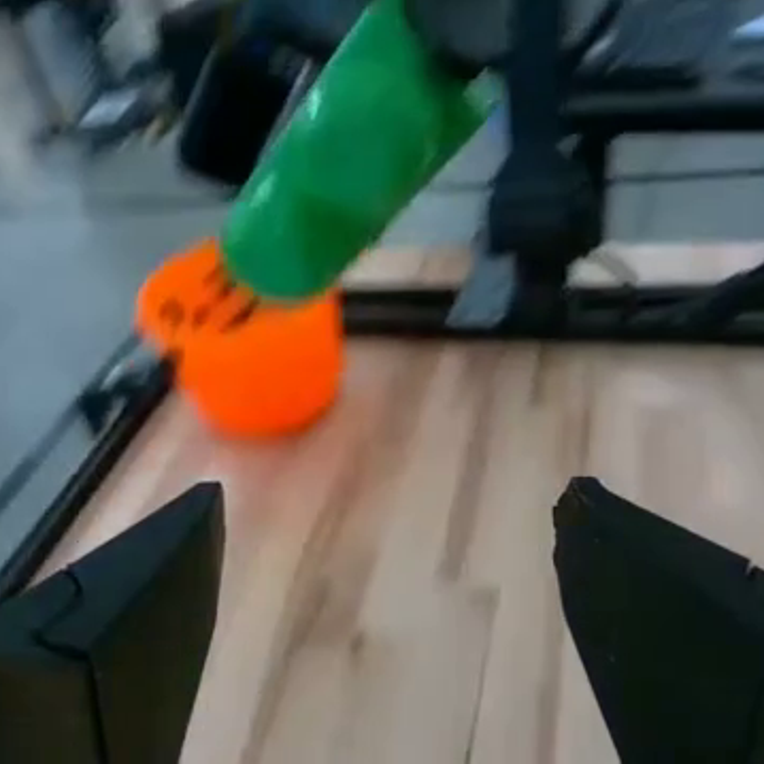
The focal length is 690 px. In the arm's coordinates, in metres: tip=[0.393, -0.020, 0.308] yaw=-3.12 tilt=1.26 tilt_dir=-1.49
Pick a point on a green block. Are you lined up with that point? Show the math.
Green block: pixel (339, 156)
Spot straight below the gripper: below the picture
Error right in the picture ≈ 0.000 m
Error up in the picture ≈ 0.051 m
Picture right, in the arm's axes = (cos(yaw), sin(yaw)) = (cos(-3.12), sin(-3.12)) = (-1.000, -0.022)
Picture up, in the arm's axes = (-sin(yaw), cos(yaw)) = (0.022, -1.000)
Move = error right × picture right + error up × picture up = 0.000 × (-1.000, -0.022) + 0.051 × (0.022, -1.000) = (0.001, -0.051) m
Target = tip + move = (0.393, -0.020) + (0.001, -0.051) = (0.394, -0.071) m
Length of the move = √(0.001² + (-0.051)²) = 0.051 m
Lined up (within 0.02 m)? 0.051 ≥ 0.02, so no
